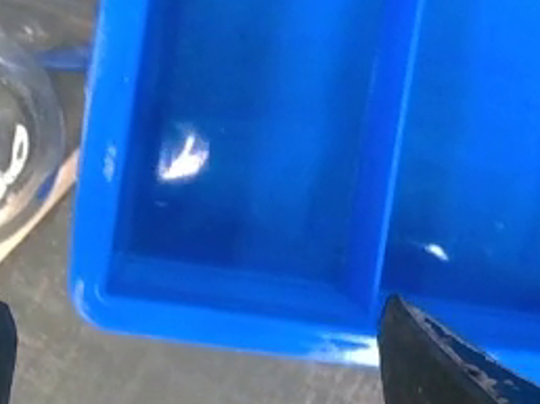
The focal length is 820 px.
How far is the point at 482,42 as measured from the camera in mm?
315

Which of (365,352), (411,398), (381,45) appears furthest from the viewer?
(381,45)

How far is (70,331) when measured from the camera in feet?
1.02

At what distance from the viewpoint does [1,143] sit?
0.834 feet

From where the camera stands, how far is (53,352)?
0.31 m

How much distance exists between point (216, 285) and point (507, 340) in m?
0.09

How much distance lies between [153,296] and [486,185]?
14.6 cm

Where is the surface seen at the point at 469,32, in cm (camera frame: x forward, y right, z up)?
(31.4, 7.5, 6.4)

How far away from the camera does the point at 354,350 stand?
0.23 meters

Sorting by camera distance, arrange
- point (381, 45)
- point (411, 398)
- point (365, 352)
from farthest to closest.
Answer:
1. point (381, 45)
2. point (365, 352)
3. point (411, 398)

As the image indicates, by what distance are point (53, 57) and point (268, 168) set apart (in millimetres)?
90

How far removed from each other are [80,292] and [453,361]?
0.448 ft

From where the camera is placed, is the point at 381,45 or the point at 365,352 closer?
the point at 365,352

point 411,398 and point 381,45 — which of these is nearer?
point 411,398

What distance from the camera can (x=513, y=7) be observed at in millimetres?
314

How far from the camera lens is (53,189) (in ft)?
0.98

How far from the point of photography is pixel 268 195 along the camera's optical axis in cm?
31.0

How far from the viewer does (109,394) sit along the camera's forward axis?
314mm

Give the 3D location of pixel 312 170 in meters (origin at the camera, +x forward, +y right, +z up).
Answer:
(0.311, 0.016, 0.012)

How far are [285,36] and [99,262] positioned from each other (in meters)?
0.12

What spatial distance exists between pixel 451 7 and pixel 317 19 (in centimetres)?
5.1

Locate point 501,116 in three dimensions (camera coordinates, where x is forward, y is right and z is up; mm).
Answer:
(317, 87, 32)
